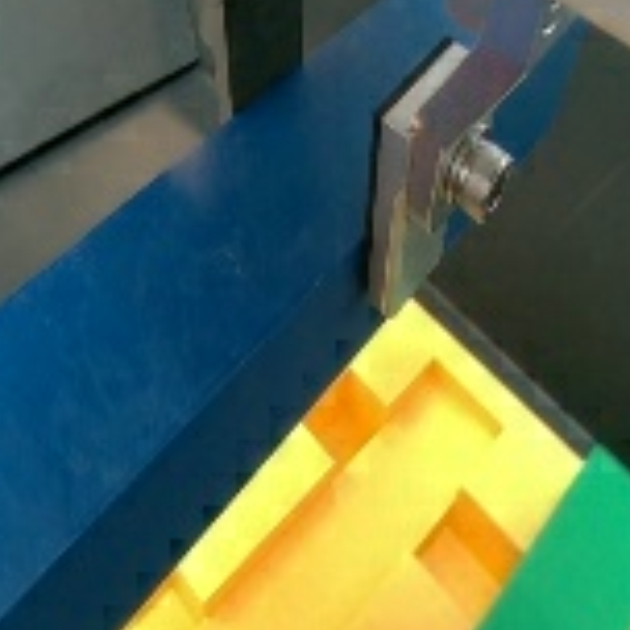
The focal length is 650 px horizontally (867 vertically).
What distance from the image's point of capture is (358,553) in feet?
0.848

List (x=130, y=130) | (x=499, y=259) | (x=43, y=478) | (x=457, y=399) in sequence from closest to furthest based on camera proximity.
(x=43, y=478) → (x=457, y=399) → (x=499, y=259) → (x=130, y=130)

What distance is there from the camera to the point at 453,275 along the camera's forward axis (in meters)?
0.394

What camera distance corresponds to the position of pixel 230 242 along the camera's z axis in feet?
0.386

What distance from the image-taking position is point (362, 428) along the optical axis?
11.71 inches

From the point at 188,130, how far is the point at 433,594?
31.4 cm

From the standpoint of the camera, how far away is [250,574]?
0.821 ft

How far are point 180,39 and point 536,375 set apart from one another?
31.8cm

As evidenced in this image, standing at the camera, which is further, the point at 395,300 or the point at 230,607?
the point at 230,607

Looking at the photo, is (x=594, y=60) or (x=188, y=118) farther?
(x=188, y=118)

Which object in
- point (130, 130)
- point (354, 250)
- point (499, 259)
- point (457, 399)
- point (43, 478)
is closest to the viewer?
point (43, 478)

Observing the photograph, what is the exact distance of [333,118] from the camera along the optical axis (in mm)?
136

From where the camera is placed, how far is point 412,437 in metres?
0.292

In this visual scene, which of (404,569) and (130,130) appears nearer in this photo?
(404,569)

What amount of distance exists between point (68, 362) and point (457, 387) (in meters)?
0.225

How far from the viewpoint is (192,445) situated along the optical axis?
10.2 cm

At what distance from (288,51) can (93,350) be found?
0.069 metres

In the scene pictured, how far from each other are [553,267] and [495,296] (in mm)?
37

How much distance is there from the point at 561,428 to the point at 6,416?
1.038 ft

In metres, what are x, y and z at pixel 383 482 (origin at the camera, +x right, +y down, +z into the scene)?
(0.029, 0.054, 0.277)

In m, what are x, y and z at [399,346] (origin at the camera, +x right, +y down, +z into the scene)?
(0.040, 0.011, 0.306)

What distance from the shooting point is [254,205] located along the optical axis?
0.123 meters

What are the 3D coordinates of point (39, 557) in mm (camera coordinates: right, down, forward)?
(-38, 25, 87)
